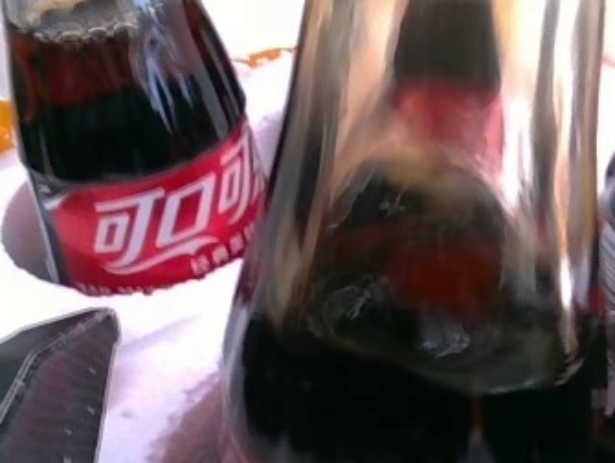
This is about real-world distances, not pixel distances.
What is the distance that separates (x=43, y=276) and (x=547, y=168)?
0.115m

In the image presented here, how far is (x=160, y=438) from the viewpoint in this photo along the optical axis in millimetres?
106

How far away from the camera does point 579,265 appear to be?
0.074 meters

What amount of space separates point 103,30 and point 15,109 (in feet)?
0.086

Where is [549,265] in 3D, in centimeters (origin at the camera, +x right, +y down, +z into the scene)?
(2.3, 0.3, 7.2)

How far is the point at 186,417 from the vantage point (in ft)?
0.361

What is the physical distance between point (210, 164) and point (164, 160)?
0.010 metres

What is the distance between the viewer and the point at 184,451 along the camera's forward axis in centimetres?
10.4

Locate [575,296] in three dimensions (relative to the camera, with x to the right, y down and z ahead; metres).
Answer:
(0.027, 0.007, 0.074)

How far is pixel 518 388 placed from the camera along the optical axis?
0.071 meters

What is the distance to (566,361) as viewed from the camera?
7.3 cm

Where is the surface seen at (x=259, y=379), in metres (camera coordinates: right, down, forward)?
(-0.005, 0.016, 0.079)

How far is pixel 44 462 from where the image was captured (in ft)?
0.226

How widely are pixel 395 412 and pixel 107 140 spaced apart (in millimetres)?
89

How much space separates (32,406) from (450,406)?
0.040 m

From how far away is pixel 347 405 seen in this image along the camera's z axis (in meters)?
0.071

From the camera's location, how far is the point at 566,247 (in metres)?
0.073
